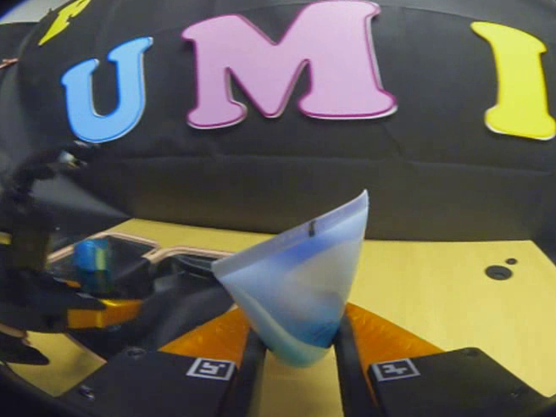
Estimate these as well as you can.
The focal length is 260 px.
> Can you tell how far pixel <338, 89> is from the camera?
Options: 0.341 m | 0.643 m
0.341 m
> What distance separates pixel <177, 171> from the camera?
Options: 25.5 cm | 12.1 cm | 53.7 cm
53.7 cm
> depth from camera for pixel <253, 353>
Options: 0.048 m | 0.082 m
0.082 m
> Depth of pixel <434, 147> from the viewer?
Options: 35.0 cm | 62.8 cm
35.0 cm
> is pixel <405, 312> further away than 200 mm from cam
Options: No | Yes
Yes
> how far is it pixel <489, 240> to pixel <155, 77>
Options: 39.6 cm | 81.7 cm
81.7 cm
